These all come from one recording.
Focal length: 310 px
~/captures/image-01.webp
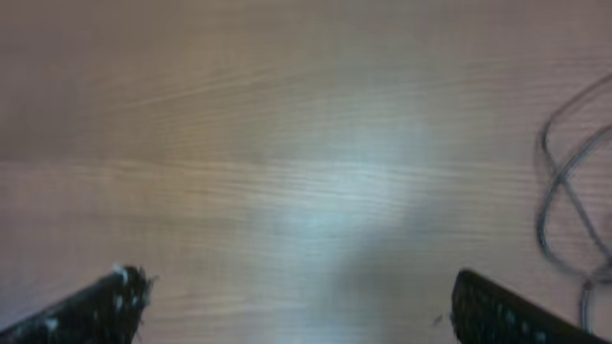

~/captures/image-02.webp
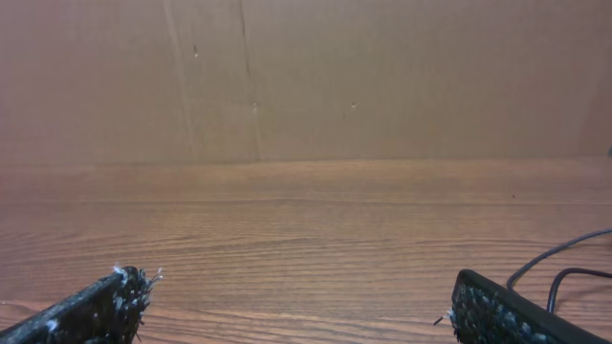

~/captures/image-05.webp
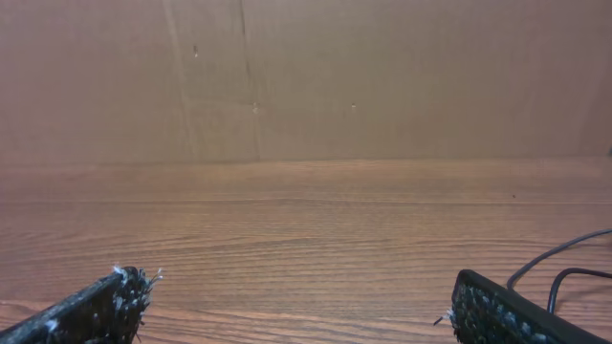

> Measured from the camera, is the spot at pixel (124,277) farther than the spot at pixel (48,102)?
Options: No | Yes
No
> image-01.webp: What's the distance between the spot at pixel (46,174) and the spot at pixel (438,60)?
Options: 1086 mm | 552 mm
552 mm
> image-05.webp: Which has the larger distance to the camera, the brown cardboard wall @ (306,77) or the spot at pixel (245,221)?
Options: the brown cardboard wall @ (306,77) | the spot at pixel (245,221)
the brown cardboard wall @ (306,77)
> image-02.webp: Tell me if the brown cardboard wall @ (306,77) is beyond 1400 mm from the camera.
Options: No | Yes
No
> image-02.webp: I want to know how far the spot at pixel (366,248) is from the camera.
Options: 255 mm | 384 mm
384 mm
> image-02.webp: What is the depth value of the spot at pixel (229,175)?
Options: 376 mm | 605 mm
605 mm
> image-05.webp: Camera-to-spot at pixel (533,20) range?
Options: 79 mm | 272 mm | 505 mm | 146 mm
505 mm
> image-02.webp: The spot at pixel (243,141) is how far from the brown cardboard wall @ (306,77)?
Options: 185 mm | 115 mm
185 mm
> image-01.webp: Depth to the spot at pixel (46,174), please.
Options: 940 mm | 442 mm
442 mm
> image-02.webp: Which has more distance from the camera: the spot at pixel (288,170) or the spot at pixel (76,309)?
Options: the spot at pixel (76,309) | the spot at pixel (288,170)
the spot at pixel (288,170)
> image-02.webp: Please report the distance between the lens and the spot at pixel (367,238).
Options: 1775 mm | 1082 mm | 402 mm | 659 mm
402 mm
